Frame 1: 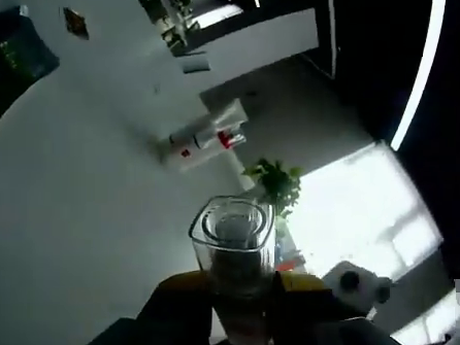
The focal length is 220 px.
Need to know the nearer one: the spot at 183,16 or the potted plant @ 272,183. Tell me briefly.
Going with the potted plant @ 272,183.

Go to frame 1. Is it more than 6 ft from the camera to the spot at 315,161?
yes

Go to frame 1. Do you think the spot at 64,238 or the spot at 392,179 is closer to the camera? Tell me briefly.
The spot at 64,238, by the look of it.

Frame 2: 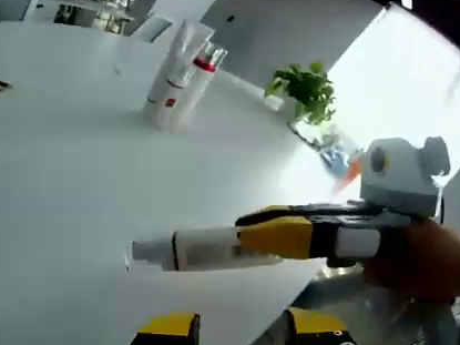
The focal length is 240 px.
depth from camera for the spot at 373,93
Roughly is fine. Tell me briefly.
Depth: 7 ft.

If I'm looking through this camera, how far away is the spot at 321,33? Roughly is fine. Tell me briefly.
Close to 7 ft.

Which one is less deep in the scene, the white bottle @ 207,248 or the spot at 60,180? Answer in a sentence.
That's the white bottle @ 207,248.

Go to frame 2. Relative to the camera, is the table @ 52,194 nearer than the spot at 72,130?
yes

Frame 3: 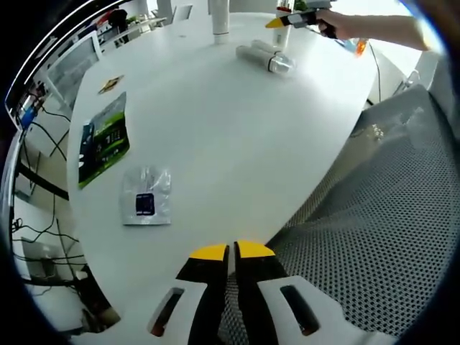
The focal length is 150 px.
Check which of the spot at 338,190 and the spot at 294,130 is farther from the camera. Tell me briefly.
the spot at 294,130

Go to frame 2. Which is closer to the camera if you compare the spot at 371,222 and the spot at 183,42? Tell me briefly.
Should be the spot at 371,222.

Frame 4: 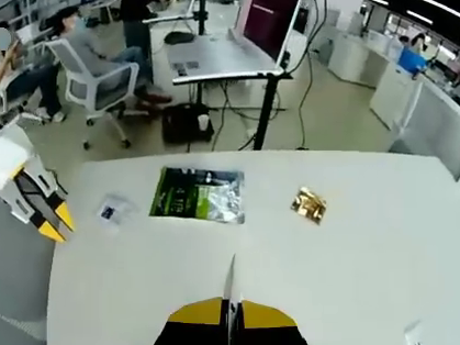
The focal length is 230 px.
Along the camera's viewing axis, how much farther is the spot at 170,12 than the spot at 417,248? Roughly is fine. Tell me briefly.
Looks like 2 ft.

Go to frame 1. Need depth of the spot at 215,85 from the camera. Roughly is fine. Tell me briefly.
About 10 ft from the camera.

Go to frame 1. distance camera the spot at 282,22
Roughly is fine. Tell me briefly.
8 ft or so.

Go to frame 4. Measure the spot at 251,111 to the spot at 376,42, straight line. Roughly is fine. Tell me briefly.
About 7 ft, straight-line.

